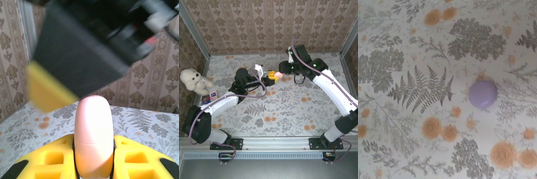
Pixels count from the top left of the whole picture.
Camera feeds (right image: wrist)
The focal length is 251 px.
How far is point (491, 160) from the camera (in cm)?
40.5
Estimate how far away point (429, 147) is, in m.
0.46
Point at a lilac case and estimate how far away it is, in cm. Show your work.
Pixel: (483, 94)
Edges: (468, 94), (497, 94)
Apparent span = 497 − 468 = 29 px
True span ≈ 4.8 cm
Distance = focal length × true span / apparent span = 251 × 4.8 / 29 = 41.5 cm
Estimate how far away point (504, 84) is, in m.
0.43
